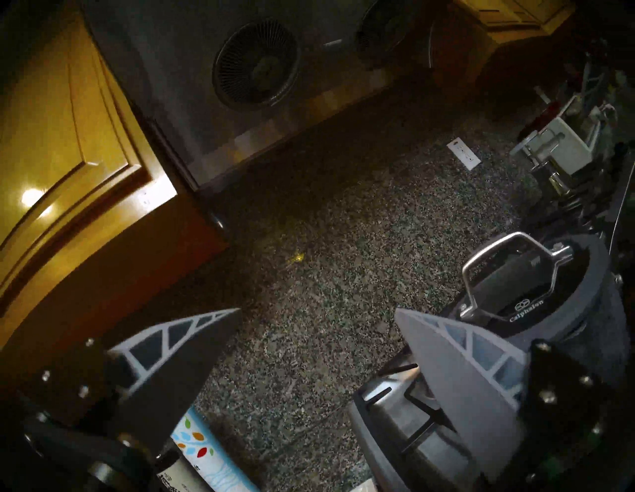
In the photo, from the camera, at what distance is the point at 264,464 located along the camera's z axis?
0.459m

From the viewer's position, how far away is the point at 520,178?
2.390ft

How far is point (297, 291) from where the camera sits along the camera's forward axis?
1.887ft

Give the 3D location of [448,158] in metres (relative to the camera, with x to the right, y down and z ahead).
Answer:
(0.412, -0.276, 0.716)

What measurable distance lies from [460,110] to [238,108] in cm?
76.1

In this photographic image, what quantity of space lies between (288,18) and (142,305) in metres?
0.702

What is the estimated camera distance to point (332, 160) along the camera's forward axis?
67.6 cm

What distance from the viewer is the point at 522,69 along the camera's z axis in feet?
2.720

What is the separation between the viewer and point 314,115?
64.1cm

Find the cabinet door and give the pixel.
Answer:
[34,199]

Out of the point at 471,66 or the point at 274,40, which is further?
the point at 471,66

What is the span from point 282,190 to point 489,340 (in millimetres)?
616

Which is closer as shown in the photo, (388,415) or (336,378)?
(388,415)

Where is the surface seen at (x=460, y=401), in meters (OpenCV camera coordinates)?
(0.044, 0.048, 0.066)

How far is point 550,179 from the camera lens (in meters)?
0.517

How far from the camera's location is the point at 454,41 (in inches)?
24.77

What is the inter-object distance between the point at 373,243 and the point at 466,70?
2.189 feet

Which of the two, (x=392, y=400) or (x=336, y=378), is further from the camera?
(x=336, y=378)
